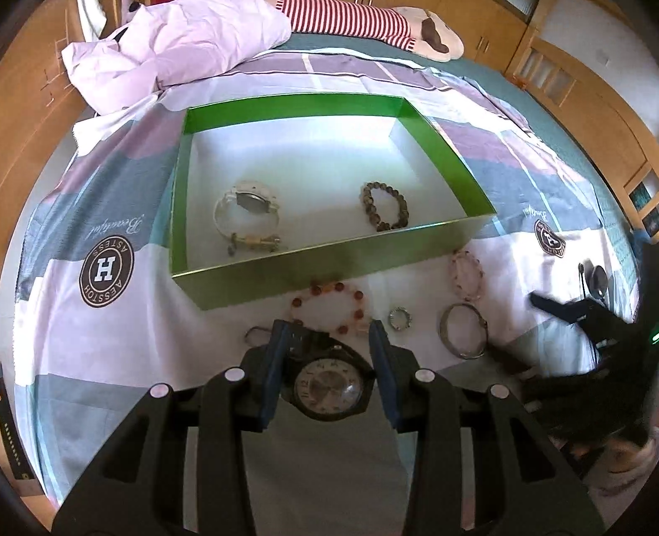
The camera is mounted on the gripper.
Between pixel (197, 380) and pixel (210, 139), the greater distance from the camera belongs to pixel (210, 139).
Pixel (456, 77) sits 54 centimeters from the camera.
The depth of pixel (364, 99) exceeds that of pixel (174, 315) by 8 centimeters.
In this photo, of pixel (174, 340) and pixel (311, 107), the more distant one is pixel (311, 107).
The 3D distance between pixel (197, 380) and pixel (364, 99) comes to 34 centimeters.
